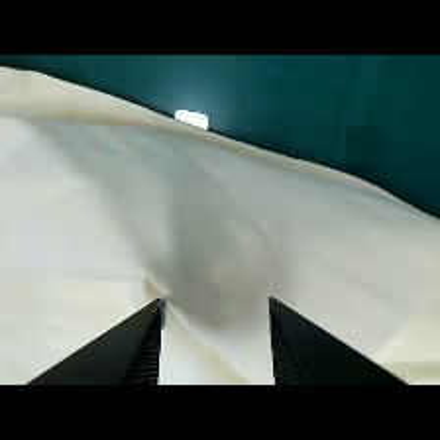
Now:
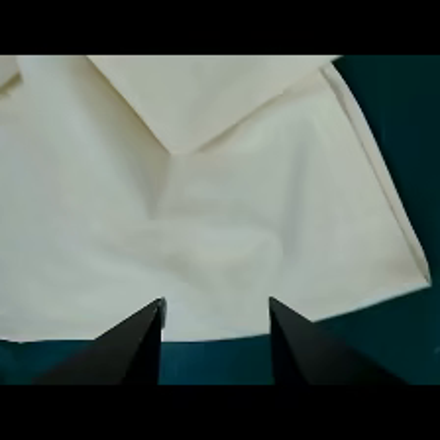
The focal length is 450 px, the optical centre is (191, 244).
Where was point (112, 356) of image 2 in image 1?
on the gripper
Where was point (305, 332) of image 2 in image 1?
on the gripper
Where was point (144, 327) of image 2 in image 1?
on the gripper
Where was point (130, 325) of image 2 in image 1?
on the gripper
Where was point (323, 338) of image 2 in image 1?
on the gripper
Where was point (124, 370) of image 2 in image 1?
on the gripper
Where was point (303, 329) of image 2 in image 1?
on the gripper
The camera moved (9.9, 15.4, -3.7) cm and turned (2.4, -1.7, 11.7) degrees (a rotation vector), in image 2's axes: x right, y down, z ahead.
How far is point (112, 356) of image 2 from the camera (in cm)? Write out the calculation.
Same point in image 1: it moves with the camera, so can't triangulate
Depth ≈ 11.7 cm
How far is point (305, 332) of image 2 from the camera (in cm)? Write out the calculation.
Same point in image 1: it moves with the camera, so can't triangulate
Depth ≈ 13.7 cm
